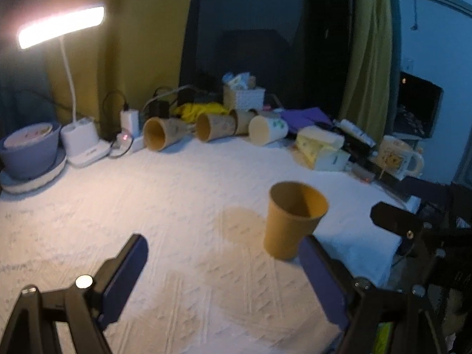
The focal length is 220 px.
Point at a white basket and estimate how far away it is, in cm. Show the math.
Location: (252, 99)
Edge pixels: (223, 97), (264, 99)
Apparent size = √((264 - 223)² + (99 - 97)²) = 41 px
Actual size ≈ 11.9 cm
Distance = focal length · actual size / apparent size = 220 · 11.9 / 41 = 63.9 cm
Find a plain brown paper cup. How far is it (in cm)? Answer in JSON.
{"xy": [212, 126], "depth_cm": 49.3}
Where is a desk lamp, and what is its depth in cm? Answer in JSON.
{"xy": [84, 147], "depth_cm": 41.8}
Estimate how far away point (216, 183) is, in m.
0.382
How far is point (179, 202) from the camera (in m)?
0.331
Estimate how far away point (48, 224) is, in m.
0.248
